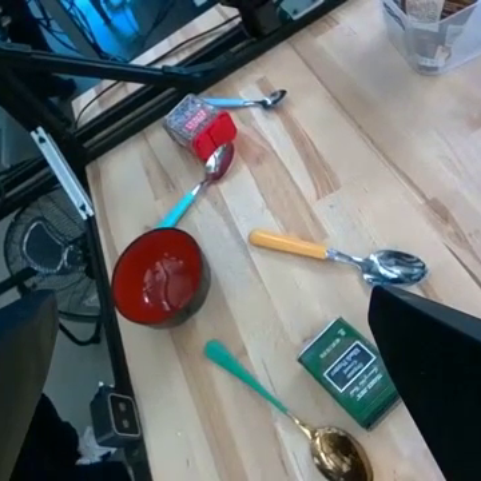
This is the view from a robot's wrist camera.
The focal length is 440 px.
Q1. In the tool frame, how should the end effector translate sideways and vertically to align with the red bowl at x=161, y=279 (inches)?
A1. Left 1.4 inches, then down 6.6 inches

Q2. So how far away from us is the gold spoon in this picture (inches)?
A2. About 14.0 inches

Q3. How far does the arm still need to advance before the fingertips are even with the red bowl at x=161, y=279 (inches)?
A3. About 14.1 inches

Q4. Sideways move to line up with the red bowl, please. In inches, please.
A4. Left 1.4 inches

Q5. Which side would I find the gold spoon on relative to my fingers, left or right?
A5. Right

